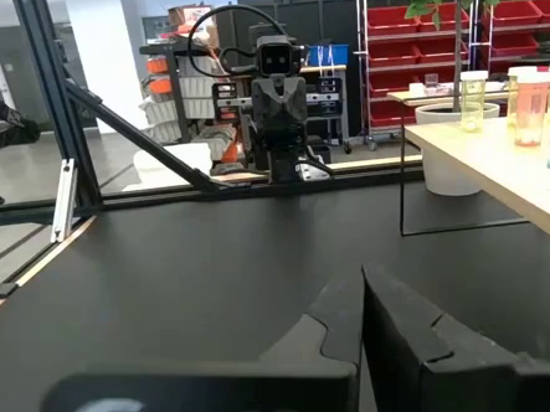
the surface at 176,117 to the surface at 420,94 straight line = 1.628m
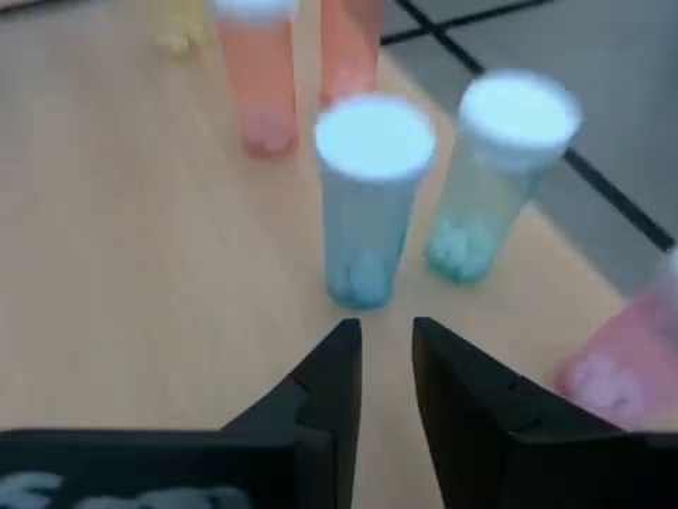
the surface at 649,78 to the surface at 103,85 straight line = 2.289m
